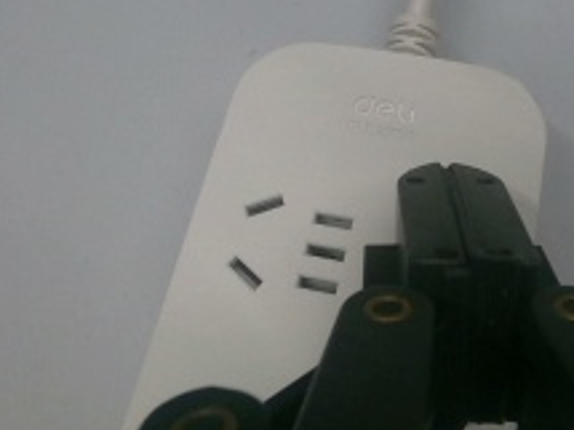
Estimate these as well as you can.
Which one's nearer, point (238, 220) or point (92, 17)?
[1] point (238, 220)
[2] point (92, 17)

1

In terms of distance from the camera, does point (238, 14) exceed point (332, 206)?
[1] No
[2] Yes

2

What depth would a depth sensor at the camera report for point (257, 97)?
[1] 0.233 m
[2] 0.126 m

2

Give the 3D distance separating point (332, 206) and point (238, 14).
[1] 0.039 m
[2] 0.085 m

2

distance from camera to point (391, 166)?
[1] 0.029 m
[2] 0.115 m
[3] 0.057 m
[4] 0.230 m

2

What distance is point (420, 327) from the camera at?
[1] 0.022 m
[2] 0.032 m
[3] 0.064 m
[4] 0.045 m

3

